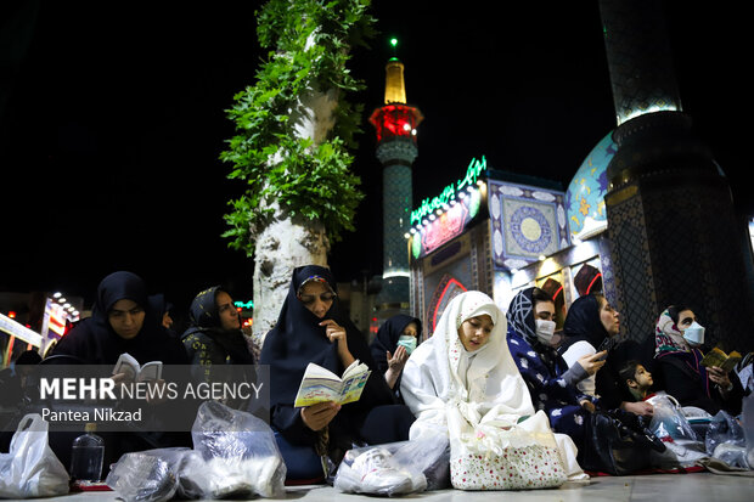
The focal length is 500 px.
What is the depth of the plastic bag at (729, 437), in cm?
305.0
